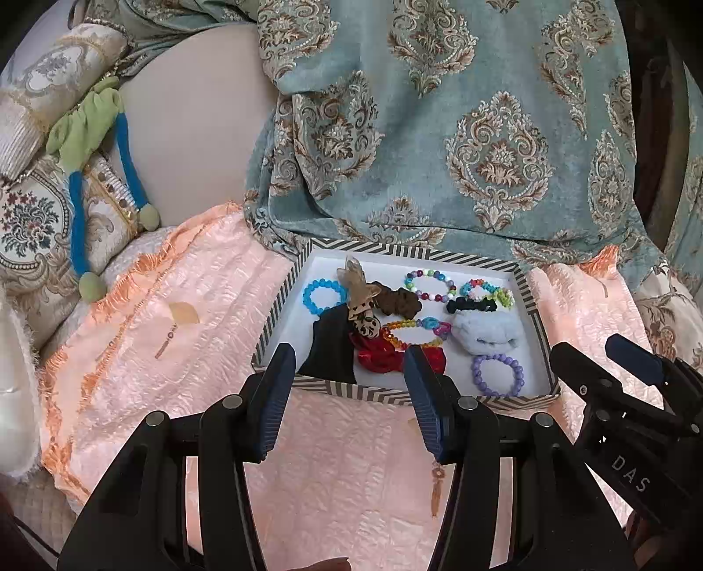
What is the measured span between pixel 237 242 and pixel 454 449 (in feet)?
1.59

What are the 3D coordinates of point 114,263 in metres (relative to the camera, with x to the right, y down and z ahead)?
(-0.565, -0.060, 0.474)

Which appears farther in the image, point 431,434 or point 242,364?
point 242,364

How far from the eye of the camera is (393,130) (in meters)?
0.39

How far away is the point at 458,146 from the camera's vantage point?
1.285 ft

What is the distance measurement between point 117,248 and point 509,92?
921mm

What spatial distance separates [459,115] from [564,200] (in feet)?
0.82

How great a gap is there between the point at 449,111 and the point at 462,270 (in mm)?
281

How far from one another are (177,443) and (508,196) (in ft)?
1.75

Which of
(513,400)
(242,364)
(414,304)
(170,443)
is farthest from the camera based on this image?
(414,304)

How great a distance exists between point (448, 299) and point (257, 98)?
50.7cm

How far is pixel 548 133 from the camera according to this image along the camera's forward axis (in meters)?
0.33

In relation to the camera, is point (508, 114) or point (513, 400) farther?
point (508, 114)

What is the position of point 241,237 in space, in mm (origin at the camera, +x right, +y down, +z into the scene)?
(-199, -94, 474)

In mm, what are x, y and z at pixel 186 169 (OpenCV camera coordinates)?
(-392, -287, 528)

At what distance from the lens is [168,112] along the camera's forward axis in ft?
1.43

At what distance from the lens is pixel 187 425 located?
0.222 ft

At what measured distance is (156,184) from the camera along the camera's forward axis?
1.825ft

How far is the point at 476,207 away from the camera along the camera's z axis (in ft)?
1.39

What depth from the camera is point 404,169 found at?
43.0 centimetres

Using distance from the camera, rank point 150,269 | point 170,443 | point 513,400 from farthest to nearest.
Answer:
point 150,269, point 513,400, point 170,443

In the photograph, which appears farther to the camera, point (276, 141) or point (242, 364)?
point (276, 141)

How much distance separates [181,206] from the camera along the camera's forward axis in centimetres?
59.2
